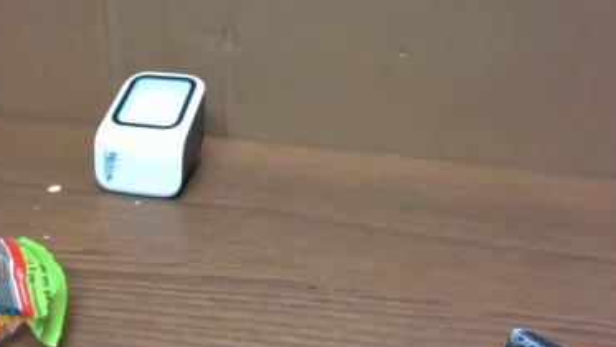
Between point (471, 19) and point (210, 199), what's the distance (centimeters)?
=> Point (210, 199) lies at a distance from point (471, 19) of about 33 cm.
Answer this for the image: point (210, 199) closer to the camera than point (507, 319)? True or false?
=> False
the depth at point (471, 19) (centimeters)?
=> Point (471, 19) appears at a camera distance of 58 cm.
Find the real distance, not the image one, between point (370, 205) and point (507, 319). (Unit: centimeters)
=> The direct distance between point (370, 205) and point (507, 319) works out to 17 cm.
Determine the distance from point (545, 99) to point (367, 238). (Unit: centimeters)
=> The vector from point (545, 99) to point (367, 238) has a length of 27 cm.
